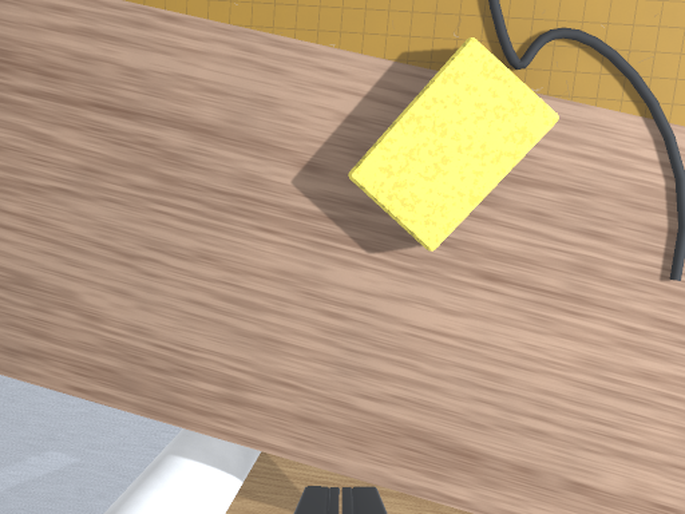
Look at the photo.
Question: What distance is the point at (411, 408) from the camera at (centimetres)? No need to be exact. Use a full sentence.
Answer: In this image, the depth of the point at (411, 408) is roughly 38 cm.

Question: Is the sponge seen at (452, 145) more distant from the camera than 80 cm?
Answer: no

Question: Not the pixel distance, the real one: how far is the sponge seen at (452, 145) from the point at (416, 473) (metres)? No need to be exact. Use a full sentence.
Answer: The segment joining the sponge seen at (452, 145) and the point at (416, 473) has a length of 0.20 m.

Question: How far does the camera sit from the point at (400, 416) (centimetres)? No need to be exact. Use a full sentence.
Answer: The estimated depth of the point at (400, 416) from the camera is 38 cm.

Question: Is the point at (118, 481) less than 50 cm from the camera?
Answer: no

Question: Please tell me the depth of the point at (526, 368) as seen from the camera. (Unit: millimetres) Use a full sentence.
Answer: The range from the camera to the point at (526, 368) is 363 mm.

